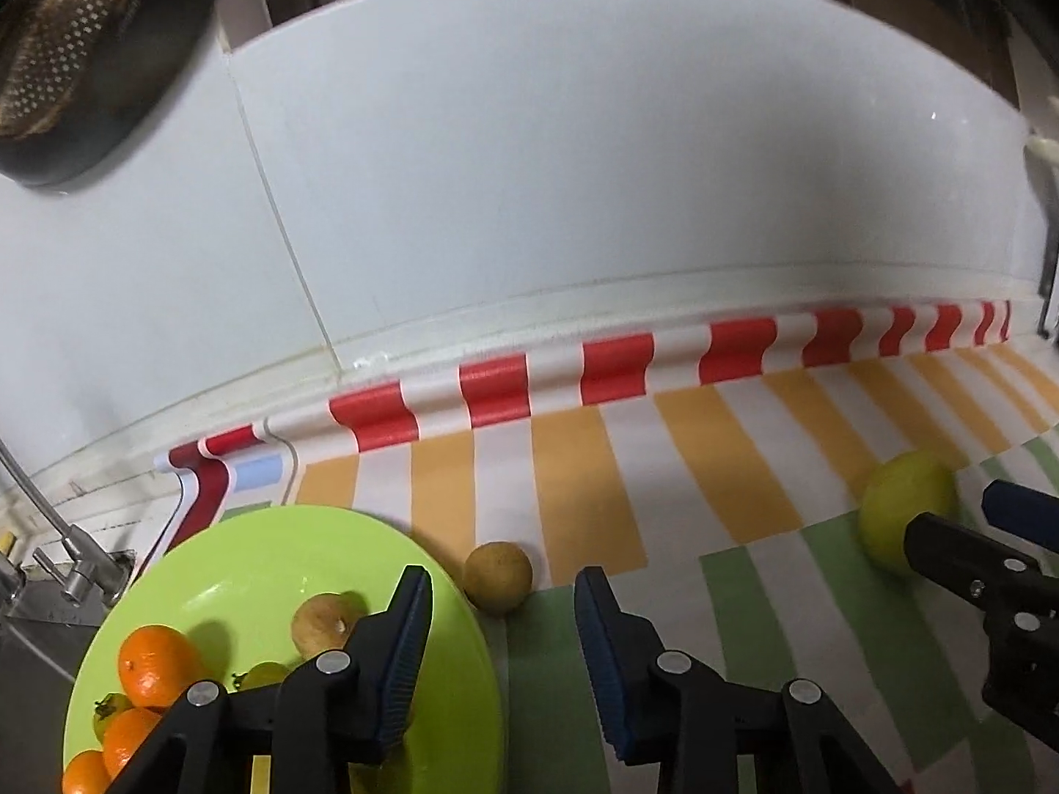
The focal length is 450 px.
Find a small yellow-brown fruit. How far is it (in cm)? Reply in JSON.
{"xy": [497, 572], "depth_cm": 15.8}
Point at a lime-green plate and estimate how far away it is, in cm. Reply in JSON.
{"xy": [232, 586], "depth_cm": 18.7}
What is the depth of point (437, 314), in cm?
23.7
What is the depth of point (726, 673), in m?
0.127
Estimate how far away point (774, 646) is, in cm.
12.8
